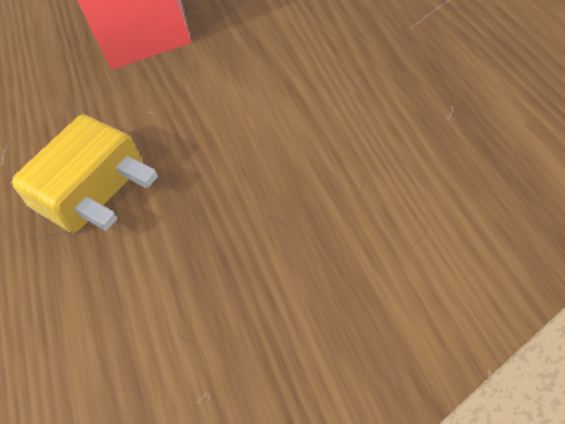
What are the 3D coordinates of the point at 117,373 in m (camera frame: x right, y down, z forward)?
(-0.052, 0.051, 0.230)

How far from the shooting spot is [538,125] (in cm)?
25.9

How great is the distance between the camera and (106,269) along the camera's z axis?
0.847 feet

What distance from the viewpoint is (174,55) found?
327mm

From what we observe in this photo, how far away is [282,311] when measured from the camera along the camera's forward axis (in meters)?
0.233

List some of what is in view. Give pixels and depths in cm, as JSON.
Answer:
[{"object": "plug", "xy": [81, 174], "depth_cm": 26.4}]

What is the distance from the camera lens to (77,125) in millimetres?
282

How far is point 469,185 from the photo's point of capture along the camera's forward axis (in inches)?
9.80

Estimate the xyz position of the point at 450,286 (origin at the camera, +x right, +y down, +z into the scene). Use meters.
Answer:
(0.050, 0.022, 0.226)

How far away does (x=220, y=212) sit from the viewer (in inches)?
10.38

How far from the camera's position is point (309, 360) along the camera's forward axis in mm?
220
